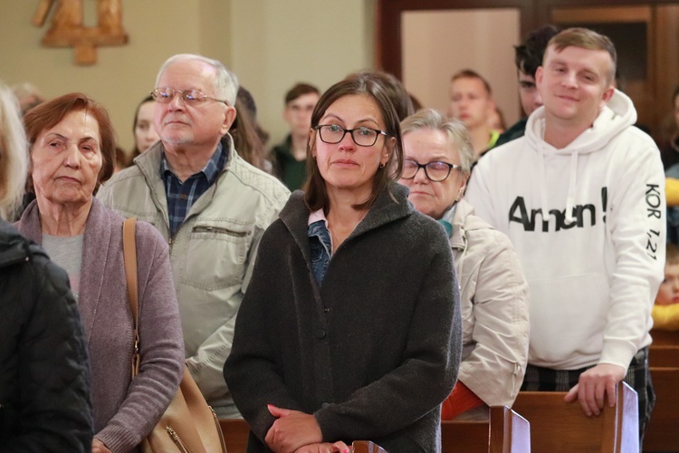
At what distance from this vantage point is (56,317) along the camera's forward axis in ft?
8.81

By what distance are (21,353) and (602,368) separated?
97.2 inches

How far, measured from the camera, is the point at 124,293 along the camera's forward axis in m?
3.99

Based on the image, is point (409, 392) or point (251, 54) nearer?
point (409, 392)

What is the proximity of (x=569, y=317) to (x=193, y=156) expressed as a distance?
1.17 metres

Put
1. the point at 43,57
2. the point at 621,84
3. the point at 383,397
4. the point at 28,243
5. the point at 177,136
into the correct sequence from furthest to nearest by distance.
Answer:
1. the point at 43,57
2. the point at 621,84
3. the point at 177,136
4. the point at 383,397
5. the point at 28,243

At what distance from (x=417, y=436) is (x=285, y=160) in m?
6.40

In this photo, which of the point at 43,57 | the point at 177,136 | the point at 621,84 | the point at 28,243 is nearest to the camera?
the point at 28,243

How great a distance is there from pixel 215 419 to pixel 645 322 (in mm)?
1413

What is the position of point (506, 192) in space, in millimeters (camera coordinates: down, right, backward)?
(-103, 506, -5512)

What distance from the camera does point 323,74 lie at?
1139 centimetres

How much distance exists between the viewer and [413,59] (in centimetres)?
1342

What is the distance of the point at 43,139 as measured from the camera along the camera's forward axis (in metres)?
4.10

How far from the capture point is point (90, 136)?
4141mm

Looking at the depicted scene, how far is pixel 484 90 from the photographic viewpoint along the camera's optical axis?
9718mm

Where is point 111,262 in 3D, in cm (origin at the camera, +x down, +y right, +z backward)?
(8, -50, -400)

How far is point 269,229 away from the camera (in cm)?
407

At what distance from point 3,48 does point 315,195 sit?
754cm

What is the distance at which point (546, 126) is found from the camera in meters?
5.59

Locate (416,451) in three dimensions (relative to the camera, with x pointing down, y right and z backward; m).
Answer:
(0.47, 0.16, -3.79)

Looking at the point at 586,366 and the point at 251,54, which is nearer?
the point at 586,366

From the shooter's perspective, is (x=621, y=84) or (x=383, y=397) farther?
(x=621, y=84)

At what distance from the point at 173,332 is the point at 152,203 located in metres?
1.10
